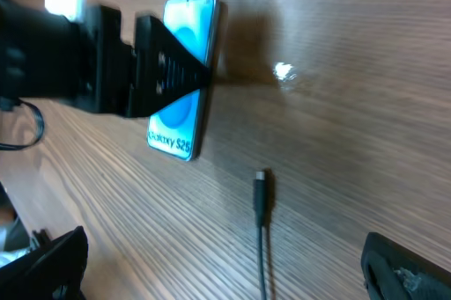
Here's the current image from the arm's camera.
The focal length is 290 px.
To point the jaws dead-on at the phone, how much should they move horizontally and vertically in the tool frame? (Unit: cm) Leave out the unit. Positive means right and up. [-3.3, 7.1]
